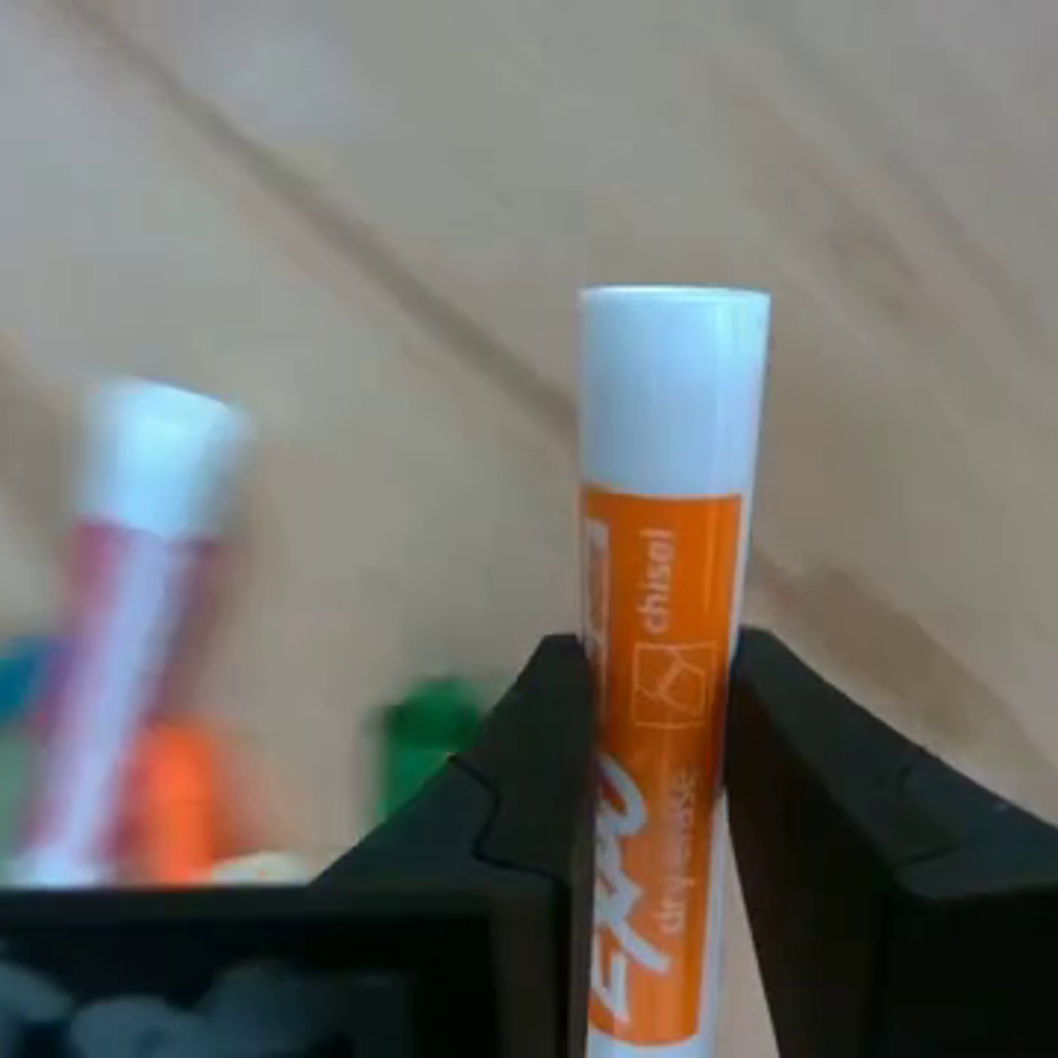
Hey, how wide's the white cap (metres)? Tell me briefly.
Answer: Just about 0.018 meters.
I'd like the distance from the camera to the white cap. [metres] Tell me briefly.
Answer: Roughly 0.088 meters from the viewpoint.
